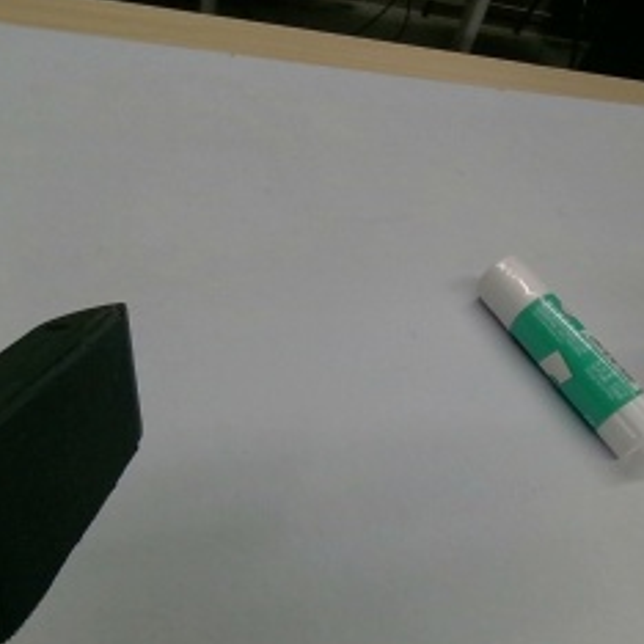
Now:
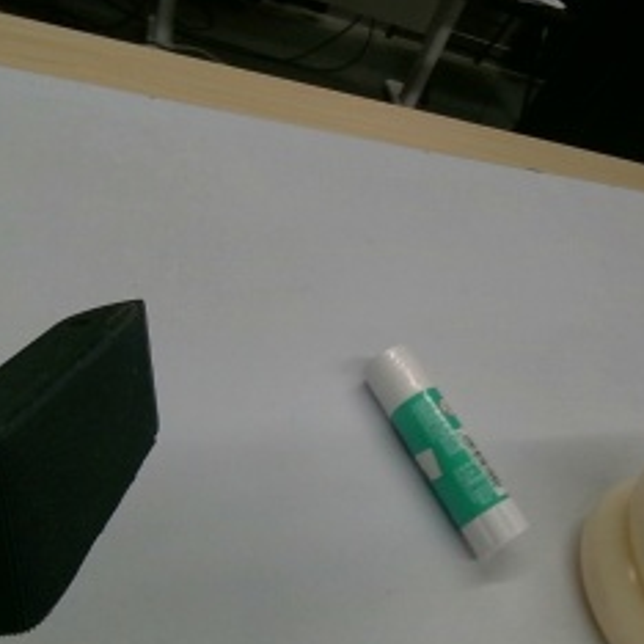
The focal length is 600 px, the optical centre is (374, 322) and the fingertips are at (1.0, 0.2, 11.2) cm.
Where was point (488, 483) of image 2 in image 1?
[622, 379]
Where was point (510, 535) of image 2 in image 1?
out of view
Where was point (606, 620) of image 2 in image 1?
out of view
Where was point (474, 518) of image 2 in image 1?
[611, 415]
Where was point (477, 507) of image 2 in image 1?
[614, 403]
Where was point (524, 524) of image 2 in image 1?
out of view
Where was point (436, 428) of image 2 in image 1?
[560, 330]
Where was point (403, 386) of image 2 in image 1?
[518, 296]
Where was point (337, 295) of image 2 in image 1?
[436, 220]
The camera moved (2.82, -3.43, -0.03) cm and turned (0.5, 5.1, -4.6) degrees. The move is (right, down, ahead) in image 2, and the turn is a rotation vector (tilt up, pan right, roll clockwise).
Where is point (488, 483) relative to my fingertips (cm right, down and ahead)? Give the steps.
In image 1: (622, 379)
Lens distortion: small
Without the rotation = (622, 379) rotated by (-0.5, -5.1, 4.6) degrees = (556, 399)
Disparity in y = 399 − 483 = -84 px
Pixels from centre = 399 − 322 = 77 px
Depth = (focal length × move down − pixels from centre × move ahead) ÷ disparity = (600 × (-3.43) − 77 × (-0.03)) ÷ (-84) = (-2058 − (-2.31)) ÷ (-84) = -2055.69 ÷ (-84) = 24.5 cm
Right of the camera = (x − centre x) × depth ÷ focal length = (488 − 374) × 24.5 ÷ 600 = 4.7 cm
Down from the camera = (y − centre y) × depth ÷ focal length = (483 − 322) × 24.5 ÷ 600 = 6.6 cm
From the fingertips = (right, down, depth) − fingertips = (4.7, 6.6, 24.5) − (1.0, 0.2, 11.2) = (3.7, 6.4, 13.3) cm
Between the fingers? no
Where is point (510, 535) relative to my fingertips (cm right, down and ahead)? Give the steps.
In image 1: out of view, so can't triangulate
Estimated depth ≈ 23.5 cm
Right of the camera = (x − centre x) × depth ÷ focal length = (510 − 374) × 23.5 ÷ 600 = 5.3 cm
Down from the camera = (y − centre y) × depth ÷ focal length = (535 − 322) × 23.5 ÷ 600 = 8.3 cm
From the fingertips = (right, down, depth) − fingertips = (5.3, 8.3, 23.5) − (1.0, 0.2, 11.2) = (4.3, 8.1, 12.3) cm
Between the fingers? no
